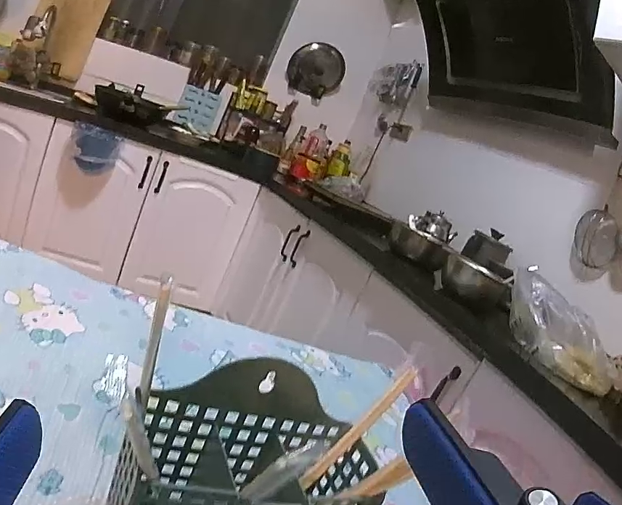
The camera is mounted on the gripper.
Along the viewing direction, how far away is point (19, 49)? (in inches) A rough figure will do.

I'd estimate 57 in.

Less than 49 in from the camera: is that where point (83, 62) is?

Nope

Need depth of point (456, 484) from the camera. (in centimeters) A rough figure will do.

Approximately 8 cm.

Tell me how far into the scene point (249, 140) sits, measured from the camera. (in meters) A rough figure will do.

I'd say 2.07 m.

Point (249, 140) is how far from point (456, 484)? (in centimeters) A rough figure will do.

My estimate is 210 cm.

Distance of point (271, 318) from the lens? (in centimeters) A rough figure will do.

Depth: 141 cm.

